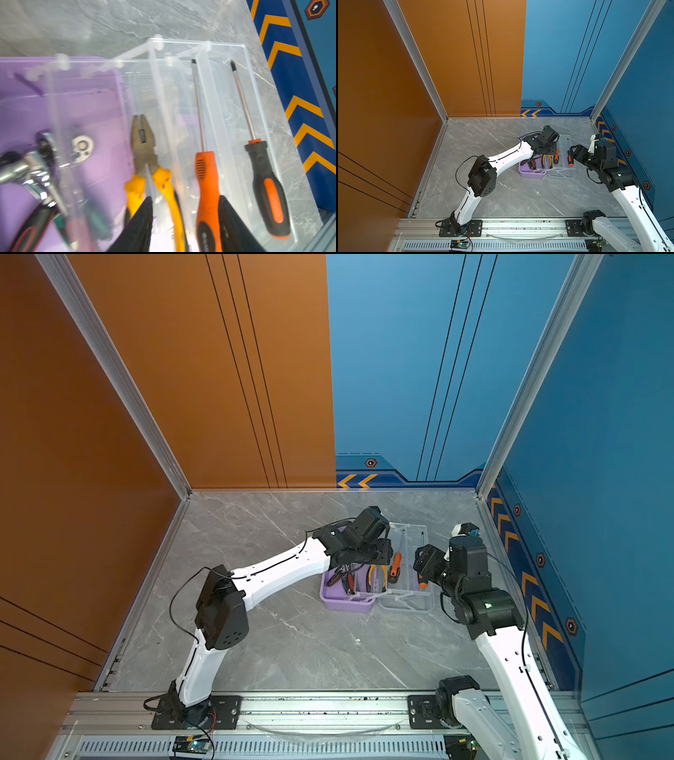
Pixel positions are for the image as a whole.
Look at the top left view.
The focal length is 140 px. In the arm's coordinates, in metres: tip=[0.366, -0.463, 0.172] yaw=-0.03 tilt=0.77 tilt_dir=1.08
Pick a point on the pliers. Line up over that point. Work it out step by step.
Pliers: at (144, 144)
Going straight down, the gripper lands at: (161, 188)
Error right in the picture ≈ -0.019 m
Error up in the picture ≈ 0.041 m
Picture right, in the arm's axes = (cos(yaw), sin(yaw)) = (cos(-0.03), sin(-0.03)) = (1.000, -0.030)
Picture up, in the arm's axes = (-sin(yaw), cos(yaw)) = (0.030, 1.000)
Move = error right · picture right + error up · picture up = -0.019 · (1.000, -0.030) + 0.041 · (0.030, 1.000) = (-0.018, 0.042) m
New position = tip + move = (0.366, -0.463) + (-0.018, 0.042) = (0.348, -0.421) m
Distance to move = √((-0.018)² + 0.042²) = 0.046 m
Lined up to begin with (within 0.02 m)? 0.046 ≥ 0.02, so no
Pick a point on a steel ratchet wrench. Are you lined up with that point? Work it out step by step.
Steel ratchet wrench: at (39, 166)
Going straight down, the gripper lands at: (161, 188)
Error right in the picture ≈ -0.123 m
Error up in the picture ≈ 0.019 m
Picture right, in the arm's axes = (cos(yaw), sin(yaw)) = (cos(-0.03), sin(-0.03)) = (1.000, -0.030)
Picture up, in the arm's axes = (-sin(yaw), cos(yaw)) = (0.030, 1.000)
Move = error right · picture right + error up · picture up = -0.123 · (1.000, -0.030) + 0.019 · (0.030, 1.000) = (-0.122, 0.023) m
New position = tip + move = (0.366, -0.463) + (-0.122, 0.023) = (0.244, -0.440) m
Distance to move = √((-0.122)² + 0.023²) = 0.124 m
Lined up (within 0.02 m)? 0.124 ≥ 0.02, so no
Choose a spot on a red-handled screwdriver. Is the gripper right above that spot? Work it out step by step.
Red-handled screwdriver: at (208, 193)
Going straight down, the gripper lands at: (161, 188)
Error right in the picture ≈ 0.034 m
Error up in the picture ≈ -0.001 m
Picture right, in the arm's axes = (cos(yaw), sin(yaw)) = (cos(-0.03), sin(-0.03)) = (1.000, -0.030)
Picture up, in the arm's axes = (-sin(yaw), cos(yaw)) = (0.030, 1.000)
Move = error right · picture right + error up · picture up = 0.034 · (1.000, -0.030) + (-0.001) · (0.030, 1.000) = (0.034, -0.002) m
New position = tip + move = (0.366, -0.463) + (0.034, -0.002) = (0.400, -0.465) m
Distance to move = √(0.034² + (-0.002)²) = 0.034 m
Lined up (within 0.02 m)? 0.034 ≥ 0.02, so no
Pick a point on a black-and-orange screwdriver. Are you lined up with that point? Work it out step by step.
Black-and-orange screwdriver: at (266, 185)
Going straight down, the gripper lands at: (161, 188)
Error right in the picture ≈ 0.105 m
Error up in the picture ≈ 0.001 m
Picture right, in the arm's axes = (cos(yaw), sin(yaw)) = (cos(-0.03), sin(-0.03)) = (1.000, -0.030)
Picture up, in the arm's axes = (-sin(yaw), cos(yaw)) = (0.030, 1.000)
Move = error right · picture right + error up · picture up = 0.105 · (1.000, -0.030) + 0.001 · (0.030, 1.000) = (0.105, -0.002) m
New position = tip + move = (0.366, -0.463) + (0.105, -0.002) = (0.471, -0.465) m
Distance to move = √(0.105² + (-0.002)²) = 0.105 m
Lined up (within 0.02 m)? 0.105 ≥ 0.02, so no
